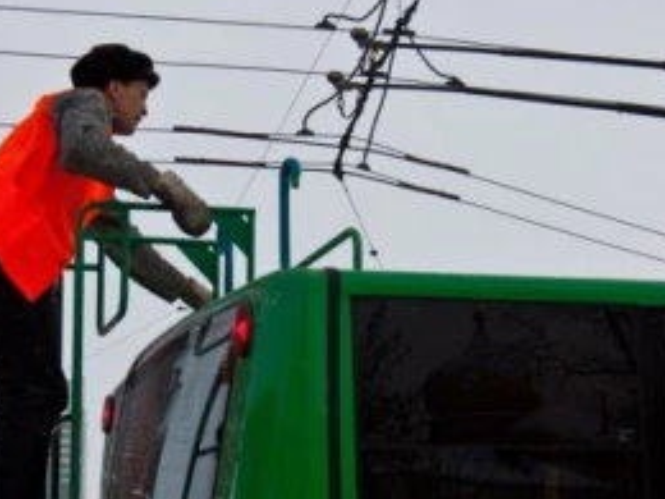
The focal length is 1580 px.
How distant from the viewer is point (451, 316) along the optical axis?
425 centimetres

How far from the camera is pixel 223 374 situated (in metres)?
4.29

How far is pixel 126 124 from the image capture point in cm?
543

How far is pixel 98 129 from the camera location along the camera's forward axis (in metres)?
4.95

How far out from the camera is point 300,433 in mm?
3969

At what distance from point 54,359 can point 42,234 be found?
41cm

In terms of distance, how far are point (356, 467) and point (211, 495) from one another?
0.41 metres

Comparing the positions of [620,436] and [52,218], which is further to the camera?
[52,218]

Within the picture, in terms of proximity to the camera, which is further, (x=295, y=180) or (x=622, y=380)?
(x=295, y=180)

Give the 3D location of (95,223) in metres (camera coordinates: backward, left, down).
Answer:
(-5.33, 0.80, -0.09)

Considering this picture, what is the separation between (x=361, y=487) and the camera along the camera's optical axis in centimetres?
400

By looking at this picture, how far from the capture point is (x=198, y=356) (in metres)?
4.62

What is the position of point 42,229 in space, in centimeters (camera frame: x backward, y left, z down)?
(-506, 94, -7)

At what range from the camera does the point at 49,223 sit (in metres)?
5.10

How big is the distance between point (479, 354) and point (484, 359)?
0.06 feet

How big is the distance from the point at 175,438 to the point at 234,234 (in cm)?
103

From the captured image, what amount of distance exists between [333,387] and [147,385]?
134 cm

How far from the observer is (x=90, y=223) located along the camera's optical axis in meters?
5.31

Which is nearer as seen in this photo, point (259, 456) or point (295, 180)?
point (259, 456)

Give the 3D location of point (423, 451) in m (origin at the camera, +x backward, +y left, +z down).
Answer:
(-4.09, -0.23, 0.52)

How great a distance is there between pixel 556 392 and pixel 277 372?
77 centimetres
